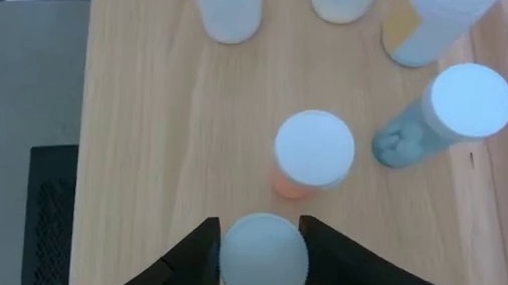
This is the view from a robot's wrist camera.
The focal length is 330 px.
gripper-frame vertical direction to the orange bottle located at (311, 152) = up
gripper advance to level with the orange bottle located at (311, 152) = 0.6 centimeters
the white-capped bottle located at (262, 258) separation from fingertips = 2.0 centimeters
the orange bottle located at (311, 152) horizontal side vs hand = right
